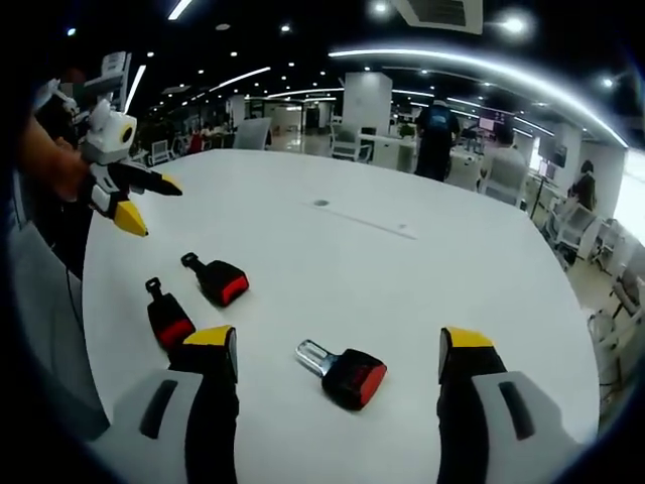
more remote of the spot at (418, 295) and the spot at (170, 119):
spot at (170, 119)
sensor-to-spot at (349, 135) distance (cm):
290.6
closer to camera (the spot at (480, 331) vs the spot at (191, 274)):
spot at (480, 331)
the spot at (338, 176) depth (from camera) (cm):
81.1
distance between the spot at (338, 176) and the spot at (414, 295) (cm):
63.4
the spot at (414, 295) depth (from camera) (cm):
26.9
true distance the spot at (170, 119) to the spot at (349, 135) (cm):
520.2
